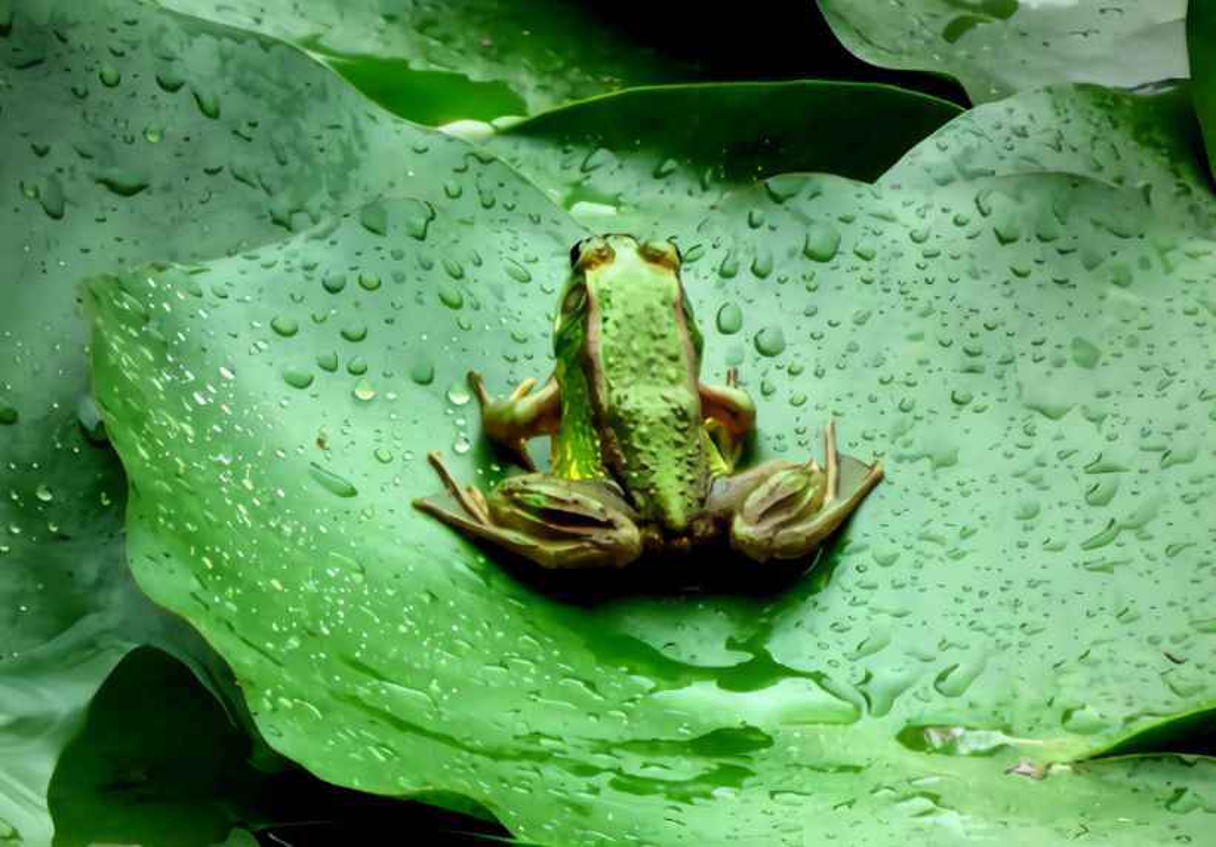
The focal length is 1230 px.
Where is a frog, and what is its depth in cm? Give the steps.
Position in the image: (640, 439)
Edge pixels: (471, 372), (844, 519)
Size in the image = √((844 − 471)² + (519 − 372)²) = 401 px
Actual size ≈ 6.5 cm
Distance = focal length × actual size ÷ size in the image = 1230 × 6.5 ÷ 401 = 19.9 cm
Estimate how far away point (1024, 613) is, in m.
0.181
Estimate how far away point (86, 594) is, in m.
0.176
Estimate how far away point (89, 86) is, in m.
0.190
